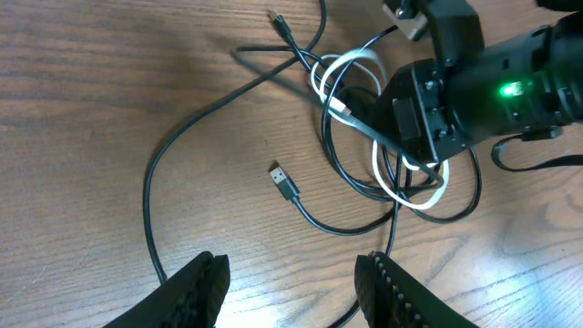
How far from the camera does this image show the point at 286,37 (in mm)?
292

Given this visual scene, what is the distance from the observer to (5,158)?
0.198 meters

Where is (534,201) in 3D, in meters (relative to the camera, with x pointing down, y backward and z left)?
(0.051, -0.400, -0.328)

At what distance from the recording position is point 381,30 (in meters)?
0.343

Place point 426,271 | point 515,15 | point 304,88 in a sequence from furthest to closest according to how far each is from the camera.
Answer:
point 515,15, point 426,271, point 304,88

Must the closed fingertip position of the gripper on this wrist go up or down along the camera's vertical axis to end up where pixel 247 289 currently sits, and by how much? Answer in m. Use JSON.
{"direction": "down", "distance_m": 0.070}

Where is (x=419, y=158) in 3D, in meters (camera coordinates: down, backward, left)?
(-0.004, -0.199, -0.085)

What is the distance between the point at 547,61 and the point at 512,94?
2.0 cm

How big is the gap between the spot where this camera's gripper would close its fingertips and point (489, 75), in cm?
15.6

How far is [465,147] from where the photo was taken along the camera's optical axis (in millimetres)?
200

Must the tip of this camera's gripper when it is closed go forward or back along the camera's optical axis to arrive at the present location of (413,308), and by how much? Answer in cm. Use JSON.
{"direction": "back", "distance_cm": 3.2}

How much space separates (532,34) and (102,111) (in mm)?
283

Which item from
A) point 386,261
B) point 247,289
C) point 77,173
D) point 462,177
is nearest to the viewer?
point 386,261

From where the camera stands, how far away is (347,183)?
0.296 meters

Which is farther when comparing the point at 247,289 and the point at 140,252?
the point at 247,289

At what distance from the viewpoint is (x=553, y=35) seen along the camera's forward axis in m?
0.145

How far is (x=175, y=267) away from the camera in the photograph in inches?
8.95

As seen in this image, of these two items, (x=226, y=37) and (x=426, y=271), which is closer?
(x=226, y=37)

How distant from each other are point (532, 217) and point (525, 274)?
0.077 m

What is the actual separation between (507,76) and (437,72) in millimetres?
43

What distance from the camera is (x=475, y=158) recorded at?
1.202ft

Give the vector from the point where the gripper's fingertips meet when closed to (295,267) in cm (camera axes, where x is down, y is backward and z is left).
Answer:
(5.8, -16.8, -0.2)

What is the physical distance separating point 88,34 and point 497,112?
29.2 centimetres

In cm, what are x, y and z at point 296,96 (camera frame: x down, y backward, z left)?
(-6.7, -28.9, -0.2)

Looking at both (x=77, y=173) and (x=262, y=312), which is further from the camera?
(x=262, y=312)

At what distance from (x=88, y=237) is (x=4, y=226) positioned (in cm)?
4.8

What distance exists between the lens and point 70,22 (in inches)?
8.88
